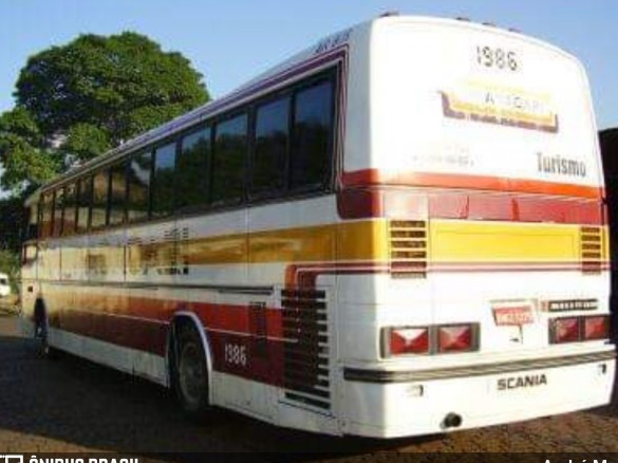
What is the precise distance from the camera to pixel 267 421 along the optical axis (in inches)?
290

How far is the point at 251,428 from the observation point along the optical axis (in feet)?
29.0

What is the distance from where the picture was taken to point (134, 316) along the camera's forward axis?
432 inches

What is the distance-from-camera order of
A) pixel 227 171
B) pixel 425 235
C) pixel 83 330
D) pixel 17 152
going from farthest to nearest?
pixel 17 152 > pixel 83 330 > pixel 227 171 > pixel 425 235

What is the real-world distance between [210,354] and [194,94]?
101 ft

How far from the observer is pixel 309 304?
6722mm

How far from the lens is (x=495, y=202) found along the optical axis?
22.1 feet

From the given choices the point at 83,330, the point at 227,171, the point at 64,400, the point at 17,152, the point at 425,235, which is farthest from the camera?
the point at 17,152

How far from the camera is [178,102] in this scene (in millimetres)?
37800

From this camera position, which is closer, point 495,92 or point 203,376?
point 495,92

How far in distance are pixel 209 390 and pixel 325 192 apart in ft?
9.62

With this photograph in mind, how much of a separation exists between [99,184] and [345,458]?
6.69 m

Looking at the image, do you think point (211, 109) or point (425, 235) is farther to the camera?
point (211, 109)

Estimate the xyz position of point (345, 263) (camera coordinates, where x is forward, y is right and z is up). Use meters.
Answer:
(6.26, 0.26, -0.23)

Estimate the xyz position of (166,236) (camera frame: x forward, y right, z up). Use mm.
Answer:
(9770, -1559, -52)

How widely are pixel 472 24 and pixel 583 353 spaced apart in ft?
9.08

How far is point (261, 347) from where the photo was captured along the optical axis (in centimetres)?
747

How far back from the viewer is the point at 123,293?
11388 millimetres

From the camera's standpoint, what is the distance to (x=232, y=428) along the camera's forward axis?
8.91 metres

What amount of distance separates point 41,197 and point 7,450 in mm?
9133

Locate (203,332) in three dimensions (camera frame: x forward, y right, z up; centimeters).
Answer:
(874, -103, -99)

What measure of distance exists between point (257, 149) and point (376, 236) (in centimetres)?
202

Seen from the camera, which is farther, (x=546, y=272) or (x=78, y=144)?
(x=78, y=144)
